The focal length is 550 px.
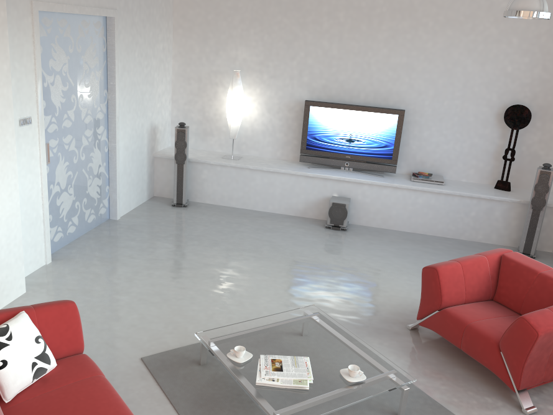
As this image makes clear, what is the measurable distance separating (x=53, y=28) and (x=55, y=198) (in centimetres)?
172

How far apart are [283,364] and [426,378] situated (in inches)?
49.6

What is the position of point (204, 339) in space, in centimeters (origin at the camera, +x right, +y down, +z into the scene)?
(-52, 95, 398)

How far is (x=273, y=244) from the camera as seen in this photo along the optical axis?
6.66m

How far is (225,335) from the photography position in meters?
4.05

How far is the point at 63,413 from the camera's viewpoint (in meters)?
2.97

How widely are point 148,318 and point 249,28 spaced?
4668 mm

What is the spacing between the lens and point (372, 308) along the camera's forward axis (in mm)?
5279

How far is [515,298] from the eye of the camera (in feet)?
15.2

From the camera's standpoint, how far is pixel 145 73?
7.30 metres

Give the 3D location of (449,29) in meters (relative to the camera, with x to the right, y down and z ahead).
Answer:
(2.25, -2.31, 7.25)

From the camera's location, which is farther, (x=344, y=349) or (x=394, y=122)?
(x=394, y=122)

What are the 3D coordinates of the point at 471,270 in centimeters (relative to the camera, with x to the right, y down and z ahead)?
(166, 54, 474)

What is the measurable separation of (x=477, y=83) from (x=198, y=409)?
5.71m

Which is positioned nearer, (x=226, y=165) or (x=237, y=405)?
(x=237, y=405)

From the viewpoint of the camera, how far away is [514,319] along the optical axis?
450cm

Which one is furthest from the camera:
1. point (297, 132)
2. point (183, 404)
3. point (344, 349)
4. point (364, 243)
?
point (297, 132)

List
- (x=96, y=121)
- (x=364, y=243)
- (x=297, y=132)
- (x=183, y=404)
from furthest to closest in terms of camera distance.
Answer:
(x=297, y=132), (x=364, y=243), (x=96, y=121), (x=183, y=404)

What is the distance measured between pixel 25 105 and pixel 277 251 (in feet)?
10.1

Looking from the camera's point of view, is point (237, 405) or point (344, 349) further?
point (344, 349)

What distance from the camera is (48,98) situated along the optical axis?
545 centimetres

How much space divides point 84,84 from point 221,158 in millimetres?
2373

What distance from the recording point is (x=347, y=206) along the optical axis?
7246 millimetres
